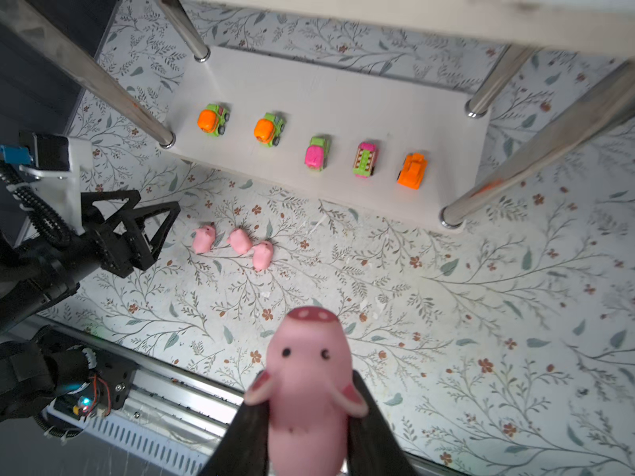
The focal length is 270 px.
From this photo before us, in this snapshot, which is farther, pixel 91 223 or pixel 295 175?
pixel 295 175

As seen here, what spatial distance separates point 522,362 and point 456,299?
11.3 cm

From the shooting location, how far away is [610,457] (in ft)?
1.177

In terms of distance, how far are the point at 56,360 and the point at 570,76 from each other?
91.9 centimetres

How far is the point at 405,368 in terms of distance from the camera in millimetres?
402

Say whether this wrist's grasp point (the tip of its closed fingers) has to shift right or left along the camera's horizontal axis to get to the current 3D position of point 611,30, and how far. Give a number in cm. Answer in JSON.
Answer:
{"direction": "right", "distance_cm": 11.5}

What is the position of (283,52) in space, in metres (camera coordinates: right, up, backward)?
(-0.068, 0.345, -0.518)

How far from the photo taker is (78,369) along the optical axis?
1.374 ft

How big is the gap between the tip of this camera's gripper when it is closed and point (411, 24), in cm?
14.9

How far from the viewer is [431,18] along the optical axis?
0.116m

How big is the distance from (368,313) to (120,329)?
1.403 ft

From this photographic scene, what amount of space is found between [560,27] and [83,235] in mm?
389

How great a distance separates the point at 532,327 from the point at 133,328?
24.83 inches

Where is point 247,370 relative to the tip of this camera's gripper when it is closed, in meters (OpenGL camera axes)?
(-0.108, -0.149, -0.331)

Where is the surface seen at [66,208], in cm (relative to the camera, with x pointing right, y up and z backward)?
(-25.1, 2.8, -25.8)

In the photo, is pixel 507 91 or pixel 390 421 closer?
pixel 390 421

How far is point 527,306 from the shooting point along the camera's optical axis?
39.8 cm

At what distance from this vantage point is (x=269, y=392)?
3.24 inches

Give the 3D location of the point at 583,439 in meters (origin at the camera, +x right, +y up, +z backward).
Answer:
(0.347, -0.246, -0.365)

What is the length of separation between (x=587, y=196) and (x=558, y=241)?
81 mm

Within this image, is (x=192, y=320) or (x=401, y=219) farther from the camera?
(x=192, y=320)

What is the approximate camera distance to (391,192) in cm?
38.2

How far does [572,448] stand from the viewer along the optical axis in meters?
0.364

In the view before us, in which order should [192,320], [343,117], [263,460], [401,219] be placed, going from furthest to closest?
[192,320] > [343,117] > [401,219] > [263,460]

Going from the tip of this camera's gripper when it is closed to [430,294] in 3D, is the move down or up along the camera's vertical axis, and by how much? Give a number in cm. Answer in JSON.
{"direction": "down", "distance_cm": 3.2}

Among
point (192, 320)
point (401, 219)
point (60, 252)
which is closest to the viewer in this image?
point (60, 252)

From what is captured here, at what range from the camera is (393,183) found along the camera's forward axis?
383 mm
